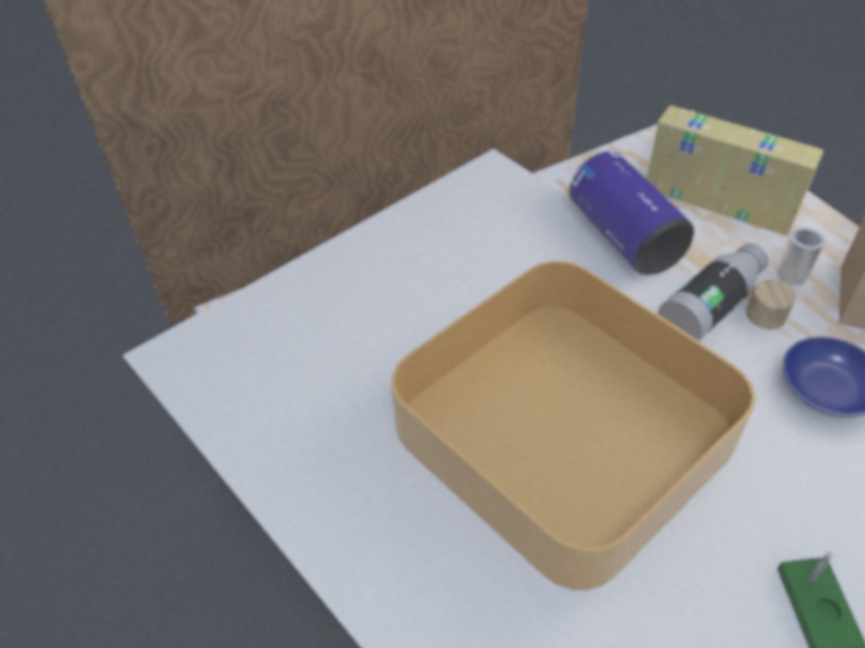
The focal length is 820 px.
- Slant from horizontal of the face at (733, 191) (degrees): 90
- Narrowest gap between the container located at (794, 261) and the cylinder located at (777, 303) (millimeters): 32
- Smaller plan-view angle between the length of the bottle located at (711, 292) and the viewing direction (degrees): 48
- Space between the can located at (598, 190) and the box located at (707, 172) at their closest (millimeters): 28
